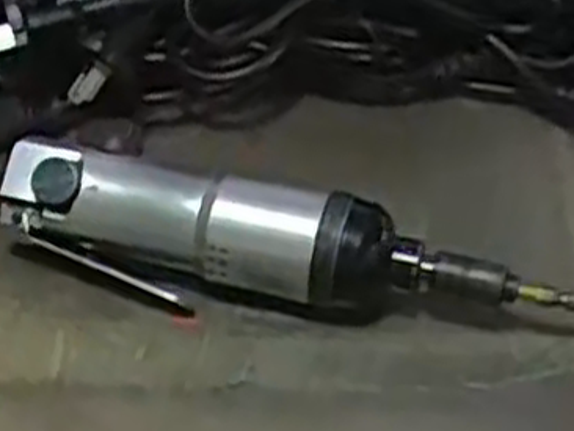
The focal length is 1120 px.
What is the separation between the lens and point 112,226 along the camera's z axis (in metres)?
0.403

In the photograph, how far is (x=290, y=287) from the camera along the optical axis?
397 mm

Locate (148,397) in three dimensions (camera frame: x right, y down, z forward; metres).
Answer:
(-0.047, 0.061, 0.376)

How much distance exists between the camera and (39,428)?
1.190 ft

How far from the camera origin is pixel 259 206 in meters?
0.399

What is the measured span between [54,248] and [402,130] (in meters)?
0.179

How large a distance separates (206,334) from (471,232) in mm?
171

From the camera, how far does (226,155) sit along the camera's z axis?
1.635 ft

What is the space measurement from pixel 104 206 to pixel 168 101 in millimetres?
85

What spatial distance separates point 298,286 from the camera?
39.6cm

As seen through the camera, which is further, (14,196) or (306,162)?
(306,162)

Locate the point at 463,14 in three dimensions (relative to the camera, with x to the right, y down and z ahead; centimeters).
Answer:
(7.5, -8.5, 48.3)

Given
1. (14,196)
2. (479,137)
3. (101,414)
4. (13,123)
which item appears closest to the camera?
(101,414)

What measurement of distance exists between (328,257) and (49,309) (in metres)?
0.102

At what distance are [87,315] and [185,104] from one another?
117 mm

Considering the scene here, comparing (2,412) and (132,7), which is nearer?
(2,412)

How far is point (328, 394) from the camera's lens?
1.244 ft

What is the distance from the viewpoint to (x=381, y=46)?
478mm

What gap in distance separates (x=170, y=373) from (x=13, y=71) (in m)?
0.153

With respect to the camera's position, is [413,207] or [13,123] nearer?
[13,123]

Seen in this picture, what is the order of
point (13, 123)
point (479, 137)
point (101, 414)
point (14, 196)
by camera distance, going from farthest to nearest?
1. point (479, 137)
2. point (13, 123)
3. point (14, 196)
4. point (101, 414)

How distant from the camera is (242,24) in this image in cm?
49.1

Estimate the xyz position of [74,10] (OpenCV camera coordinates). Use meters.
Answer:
(-0.085, -0.082, 0.448)
